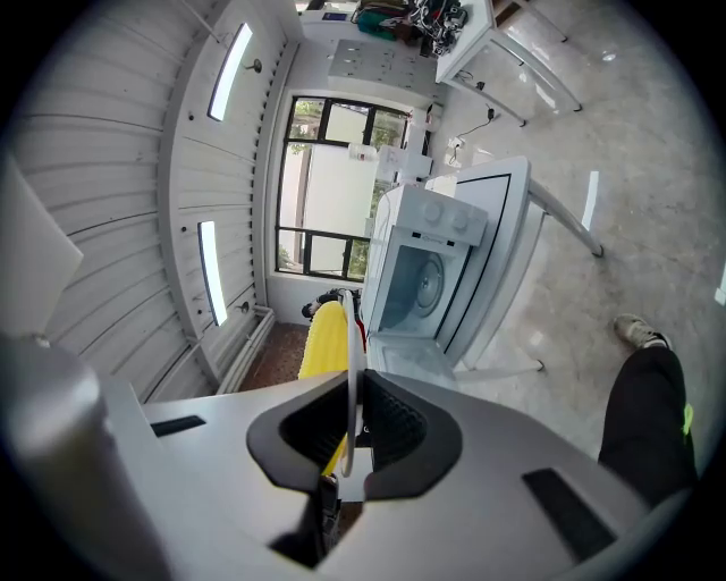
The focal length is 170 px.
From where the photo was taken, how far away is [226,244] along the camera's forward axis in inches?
83.81

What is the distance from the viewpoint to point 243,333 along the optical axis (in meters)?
2.95

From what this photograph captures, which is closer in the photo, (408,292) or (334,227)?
(408,292)

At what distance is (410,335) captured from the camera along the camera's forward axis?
54.2cm

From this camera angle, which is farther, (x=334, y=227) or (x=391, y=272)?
(x=334, y=227)

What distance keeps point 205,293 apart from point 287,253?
1.90 m

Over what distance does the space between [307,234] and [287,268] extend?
35.81 inches

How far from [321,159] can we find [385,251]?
11.015 ft

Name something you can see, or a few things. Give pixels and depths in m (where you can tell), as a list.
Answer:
- microwave (423, 283): 0.628 m
- corn (327, 338)

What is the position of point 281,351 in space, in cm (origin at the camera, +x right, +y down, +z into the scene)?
(-158.5, 122.1, 308.9)

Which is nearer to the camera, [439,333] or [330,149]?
[439,333]

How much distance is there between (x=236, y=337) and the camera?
8.855 feet

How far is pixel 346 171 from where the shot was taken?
286.1 centimetres

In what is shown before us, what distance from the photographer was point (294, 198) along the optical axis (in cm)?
299.3

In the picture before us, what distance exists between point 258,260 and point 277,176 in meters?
1.64

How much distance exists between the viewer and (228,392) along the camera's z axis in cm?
180.0

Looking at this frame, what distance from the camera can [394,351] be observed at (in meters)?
0.48

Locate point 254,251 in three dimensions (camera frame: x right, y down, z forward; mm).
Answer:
(-2070, -727, 2943)
